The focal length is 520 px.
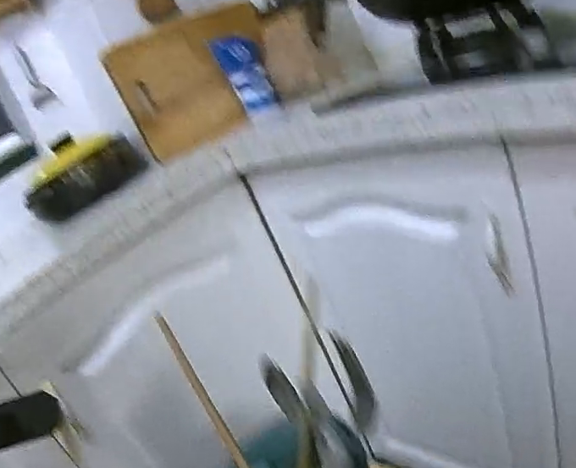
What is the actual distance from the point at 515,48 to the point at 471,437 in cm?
62.9

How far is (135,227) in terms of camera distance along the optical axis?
710 millimetres

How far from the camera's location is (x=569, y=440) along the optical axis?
61.0cm

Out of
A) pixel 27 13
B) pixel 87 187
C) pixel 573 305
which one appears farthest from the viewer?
pixel 27 13

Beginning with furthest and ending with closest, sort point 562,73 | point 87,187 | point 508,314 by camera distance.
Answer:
point 87,187 > point 508,314 > point 562,73

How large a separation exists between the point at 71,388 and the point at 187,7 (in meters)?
0.867

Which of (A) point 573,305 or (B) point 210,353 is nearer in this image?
(A) point 573,305

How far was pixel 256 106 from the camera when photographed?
1.125 meters

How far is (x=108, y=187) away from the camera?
3.385 feet

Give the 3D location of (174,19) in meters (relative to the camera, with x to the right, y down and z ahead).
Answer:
(-0.250, -0.496, 1.091)

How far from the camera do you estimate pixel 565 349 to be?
55.5 cm

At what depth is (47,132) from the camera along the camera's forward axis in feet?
3.825

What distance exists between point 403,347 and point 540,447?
0.265 meters

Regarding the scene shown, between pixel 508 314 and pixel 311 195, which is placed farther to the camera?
pixel 311 195

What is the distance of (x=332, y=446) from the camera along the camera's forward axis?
288 millimetres

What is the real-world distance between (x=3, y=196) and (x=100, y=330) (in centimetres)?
61.8

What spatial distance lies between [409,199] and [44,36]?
3.347 ft

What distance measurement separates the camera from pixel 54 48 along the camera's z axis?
1.161m

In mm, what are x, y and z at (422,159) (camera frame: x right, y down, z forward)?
(150, -90, 585)

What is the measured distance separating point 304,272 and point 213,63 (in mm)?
544

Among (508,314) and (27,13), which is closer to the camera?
(508,314)

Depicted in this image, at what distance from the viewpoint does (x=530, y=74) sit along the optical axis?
487 millimetres

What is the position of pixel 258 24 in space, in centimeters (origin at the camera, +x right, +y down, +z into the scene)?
(-7.2, -50.5, 117.3)
